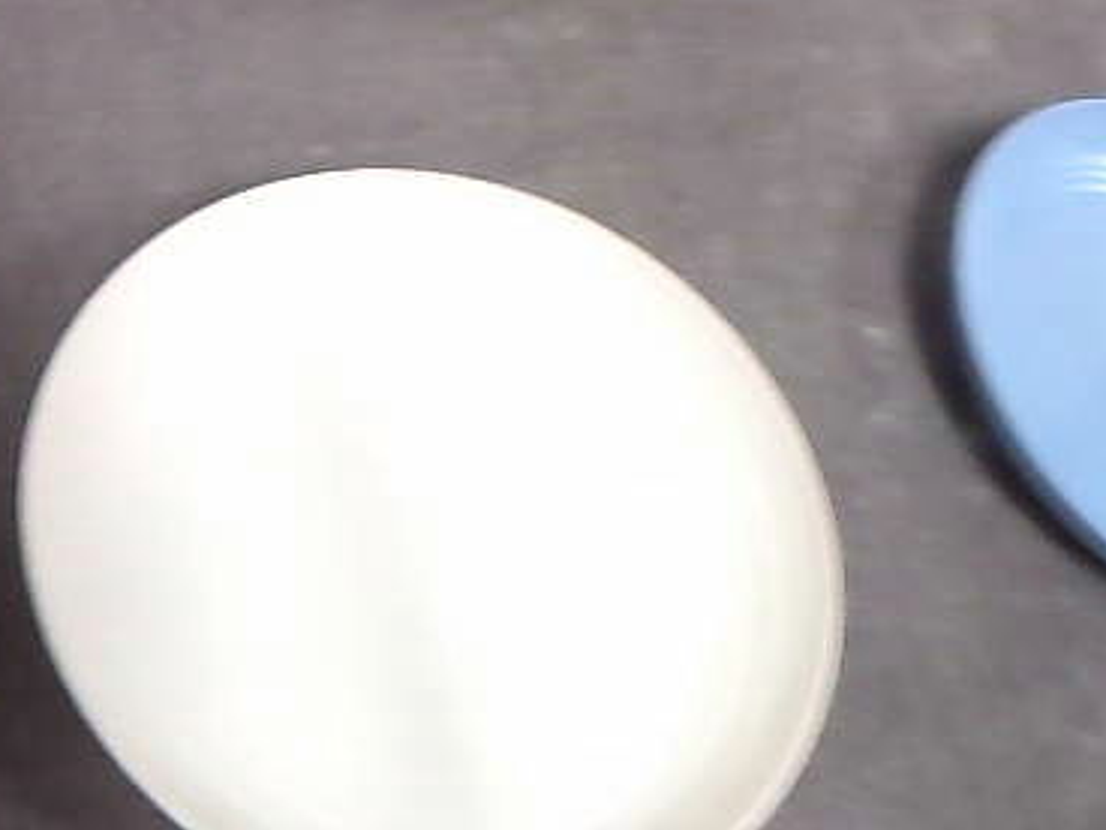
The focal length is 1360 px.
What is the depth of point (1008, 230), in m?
0.46
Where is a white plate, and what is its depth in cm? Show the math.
Location: (434, 560)
Edge pixels: (51, 363), (812, 744)
Apparent size = √((812 − 51)² + (744 − 363)²) = 851 px
Physical size ≈ 20.2 cm
Depth = focal length × physical size / apparent size = 1360 × 20.2 / 851 = 32.3 cm
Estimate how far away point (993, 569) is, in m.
0.42
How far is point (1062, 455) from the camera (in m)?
0.44
